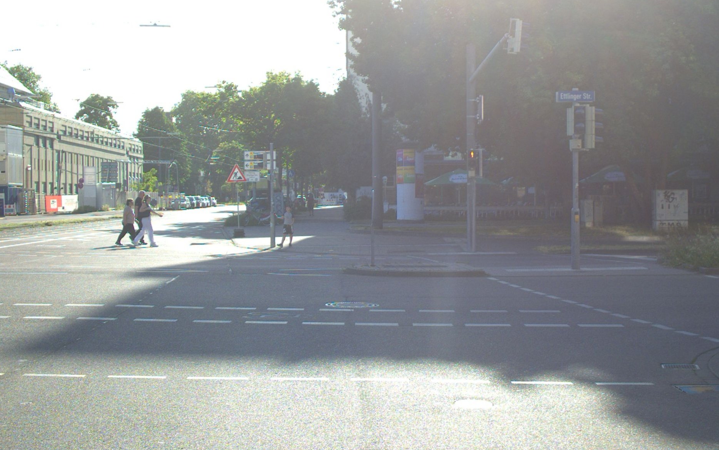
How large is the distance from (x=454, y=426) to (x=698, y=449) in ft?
5.64

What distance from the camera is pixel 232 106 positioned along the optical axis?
7858 cm

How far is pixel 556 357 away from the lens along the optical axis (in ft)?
44.2

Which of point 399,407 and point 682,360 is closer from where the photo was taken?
point 399,407

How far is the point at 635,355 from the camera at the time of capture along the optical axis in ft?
45.1

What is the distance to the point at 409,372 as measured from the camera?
12.0 m

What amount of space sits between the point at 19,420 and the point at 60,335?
559cm

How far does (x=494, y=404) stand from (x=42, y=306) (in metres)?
9.55

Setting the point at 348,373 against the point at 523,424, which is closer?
the point at 523,424

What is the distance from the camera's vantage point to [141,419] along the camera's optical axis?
31.1ft

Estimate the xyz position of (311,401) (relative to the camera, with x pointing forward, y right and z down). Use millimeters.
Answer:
(10383, -377, 1376)

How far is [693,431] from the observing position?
926 centimetres

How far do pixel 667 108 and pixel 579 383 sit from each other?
35.9 metres

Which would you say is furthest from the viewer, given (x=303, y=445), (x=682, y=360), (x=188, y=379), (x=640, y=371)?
(x=682, y=360)

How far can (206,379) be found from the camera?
11.5m

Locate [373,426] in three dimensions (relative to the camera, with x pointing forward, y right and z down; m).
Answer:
(9.25, 0.10, 1.40)

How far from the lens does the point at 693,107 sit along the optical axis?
4573 cm

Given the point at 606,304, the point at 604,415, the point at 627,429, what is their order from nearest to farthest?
the point at 627,429, the point at 604,415, the point at 606,304

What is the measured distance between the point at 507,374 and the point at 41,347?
15.7 ft

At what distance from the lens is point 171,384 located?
1110 centimetres

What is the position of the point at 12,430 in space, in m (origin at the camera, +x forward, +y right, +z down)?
(8.79, -2.30, 1.36)

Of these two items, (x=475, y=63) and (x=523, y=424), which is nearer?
(x=523, y=424)

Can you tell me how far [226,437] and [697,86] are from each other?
39128 mm
